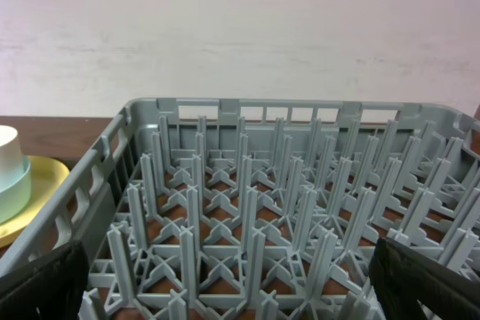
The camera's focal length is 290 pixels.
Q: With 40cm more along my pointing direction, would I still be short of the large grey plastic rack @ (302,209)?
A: No.
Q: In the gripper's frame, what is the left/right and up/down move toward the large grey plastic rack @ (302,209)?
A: 7.5cm right and 8.8cm down.
